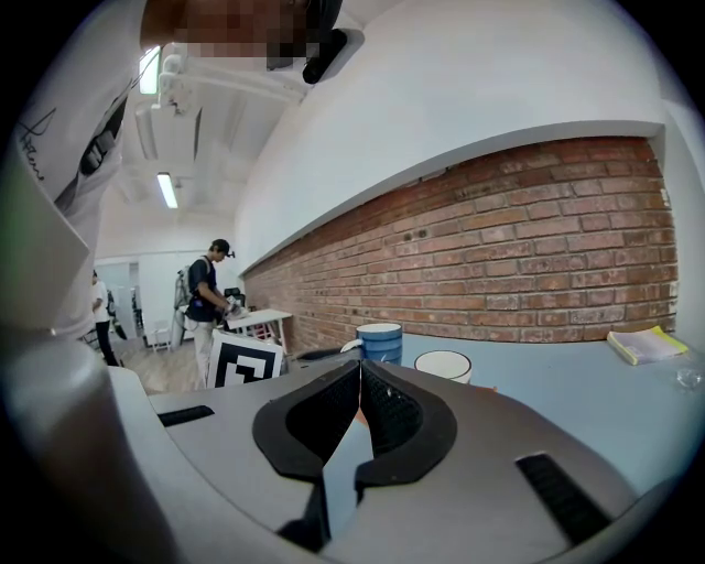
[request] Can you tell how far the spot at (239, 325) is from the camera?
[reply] 1276 mm.
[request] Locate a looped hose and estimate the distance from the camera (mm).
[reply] Not in view.
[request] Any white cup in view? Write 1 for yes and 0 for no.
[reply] 1
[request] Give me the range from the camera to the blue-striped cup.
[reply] 248 mm.
